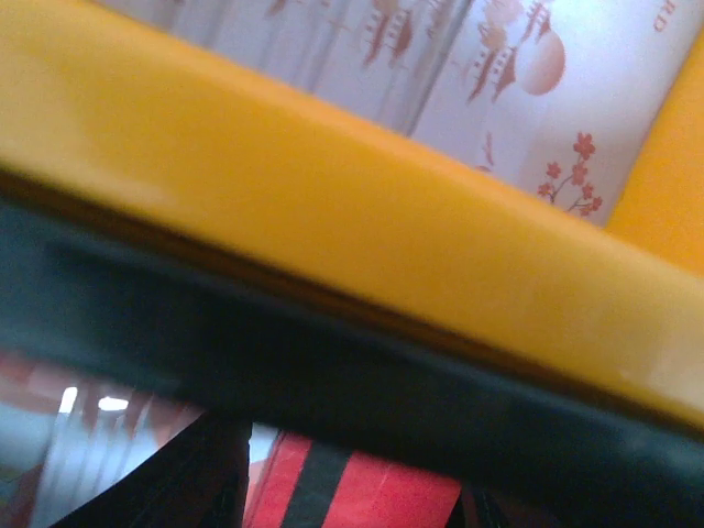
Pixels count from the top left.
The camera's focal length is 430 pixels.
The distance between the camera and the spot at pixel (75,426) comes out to 101 mm.
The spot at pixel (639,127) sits 94 mm from the camera.
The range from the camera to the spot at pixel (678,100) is 93 mm.
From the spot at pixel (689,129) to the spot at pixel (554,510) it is 85 mm.
